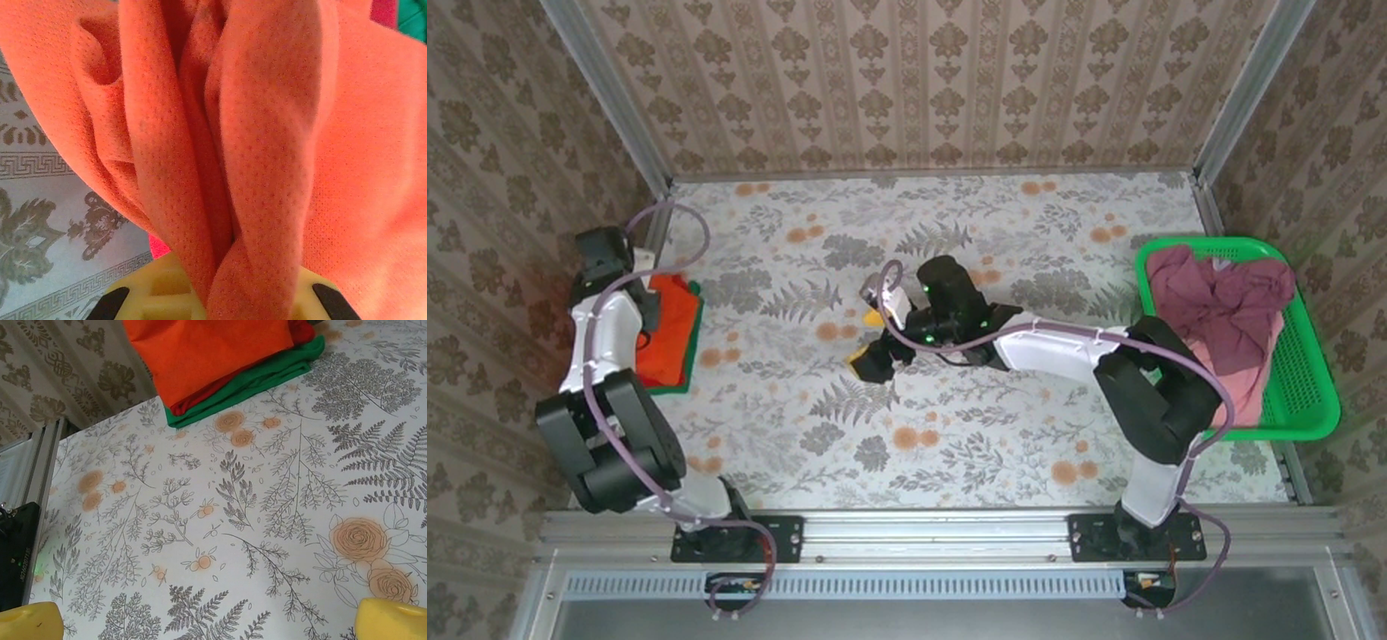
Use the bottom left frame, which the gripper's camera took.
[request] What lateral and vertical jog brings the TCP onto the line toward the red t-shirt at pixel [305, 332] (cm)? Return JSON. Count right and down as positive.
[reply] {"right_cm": 12.9, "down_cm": -10.9}
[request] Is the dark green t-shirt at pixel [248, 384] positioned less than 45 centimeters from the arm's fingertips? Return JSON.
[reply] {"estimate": true}
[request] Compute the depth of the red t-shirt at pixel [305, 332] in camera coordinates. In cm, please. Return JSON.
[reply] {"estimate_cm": 37.2}
